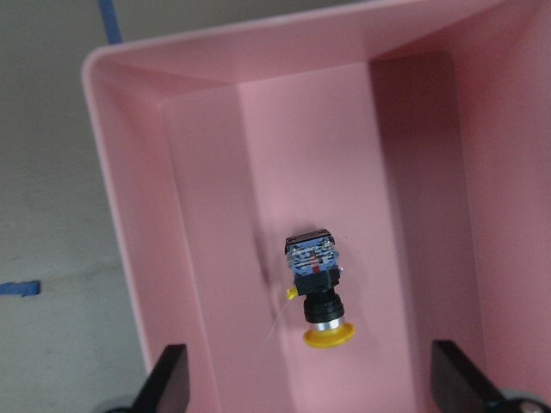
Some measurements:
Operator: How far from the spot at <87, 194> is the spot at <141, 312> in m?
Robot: 0.131 m
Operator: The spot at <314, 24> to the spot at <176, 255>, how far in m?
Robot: 0.177 m
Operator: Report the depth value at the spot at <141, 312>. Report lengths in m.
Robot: 0.210 m
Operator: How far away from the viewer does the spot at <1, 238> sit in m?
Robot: 0.302 m
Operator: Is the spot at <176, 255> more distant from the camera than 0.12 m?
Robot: Yes
